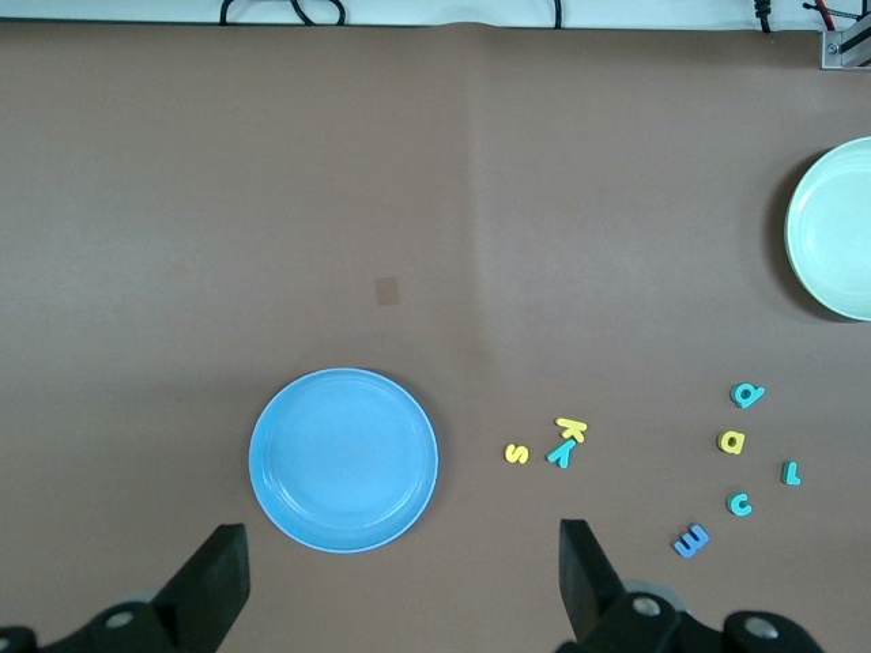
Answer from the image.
breadth of the blue plate at (343, 459): 20.1 centimetres
the blue plate at (343, 459) z distance from camera: 57.2 centimetres
the pale green plate at (833, 231) camera depth: 57.8 centimetres
